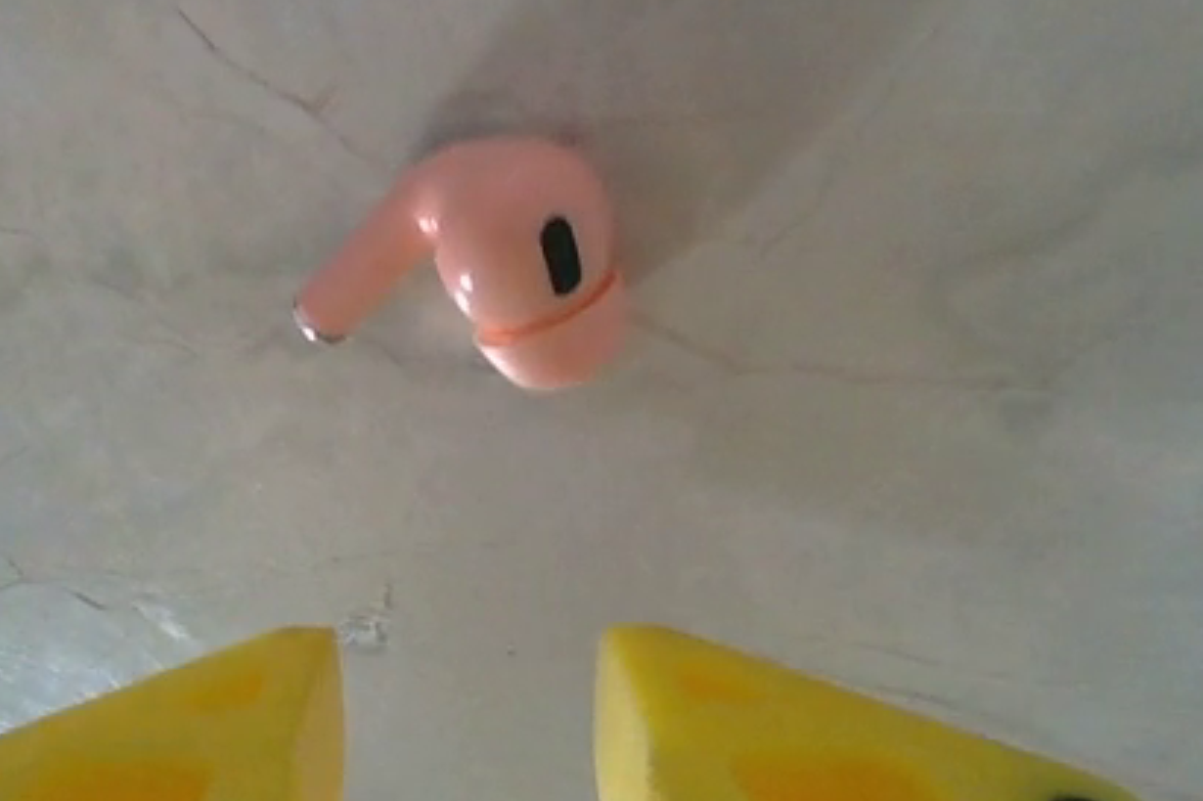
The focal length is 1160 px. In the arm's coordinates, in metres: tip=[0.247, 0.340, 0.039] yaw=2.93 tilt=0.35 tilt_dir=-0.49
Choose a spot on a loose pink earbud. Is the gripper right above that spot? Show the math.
Loose pink earbud: pixel (491, 262)
Spot straight below the gripper: (548, 516)
Gap right in the image ≈ -0.003 m
Gap up in the image ≈ 0.030 m
Image right, in the arm's axes = (cos(yaw), sin(yaw)) = (cos(2.93), sin(2.93)) = (-0.978, 0.210)
Image up, in the arm's axes = (-sin(yaw), cos(yaw)) = (-0.210, -0.978)
Move = gap right · image right + gap up · image up = -0.003 · (-0.978, 0.210) + 0.030 · (-0.210, -0.978) = (-0.003, -0.030) m
Target = tip + move = (0.247, 0.340) + (-0.003, -0.030) = (0.244, 0.310) m
Length of the move = √((-0.003)² + (-0.030)²) = 0.030 m
Lined up (within 0.02 m)? 0.030 ≥ 0.02, so no
